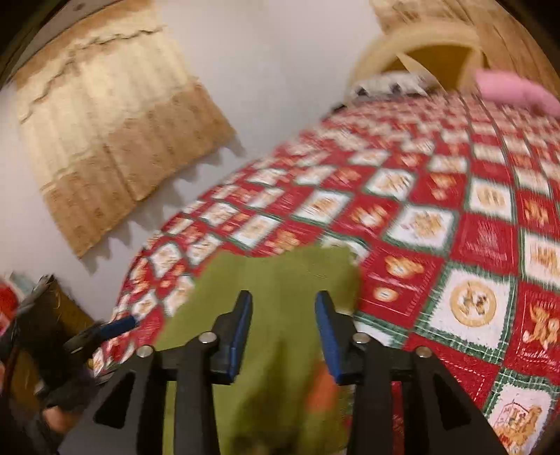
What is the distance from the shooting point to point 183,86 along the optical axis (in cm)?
117.3

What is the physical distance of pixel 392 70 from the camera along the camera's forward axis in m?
1.065

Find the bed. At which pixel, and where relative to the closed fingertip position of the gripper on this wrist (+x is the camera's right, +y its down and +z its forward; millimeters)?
(432, 227), offset (192, -54, 100)

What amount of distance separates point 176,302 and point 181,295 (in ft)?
0.050

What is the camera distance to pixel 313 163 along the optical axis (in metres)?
0.551

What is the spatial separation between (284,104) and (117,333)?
83.38 inches

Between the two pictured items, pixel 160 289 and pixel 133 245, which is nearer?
pixel 160 289

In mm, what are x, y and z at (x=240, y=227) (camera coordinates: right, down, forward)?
(-88, -29, 452)

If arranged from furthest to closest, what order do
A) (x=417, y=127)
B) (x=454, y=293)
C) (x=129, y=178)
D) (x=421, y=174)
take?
(x=129, y=178) > (x=417, y=127) > (x=421, y=174) > (x=454, y=293)

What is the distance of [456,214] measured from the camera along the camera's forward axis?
0.220m

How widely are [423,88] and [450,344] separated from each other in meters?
1.375

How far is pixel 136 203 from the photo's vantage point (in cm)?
121.0

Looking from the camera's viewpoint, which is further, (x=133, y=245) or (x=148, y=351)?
(x=133, y=245)

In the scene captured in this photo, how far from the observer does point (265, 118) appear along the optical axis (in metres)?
1.699

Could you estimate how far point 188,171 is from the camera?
1454 millimetres

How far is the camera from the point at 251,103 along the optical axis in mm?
1567

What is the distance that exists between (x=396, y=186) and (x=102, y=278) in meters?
1.833

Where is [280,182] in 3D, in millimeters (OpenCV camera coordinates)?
(-4, -154, 553)
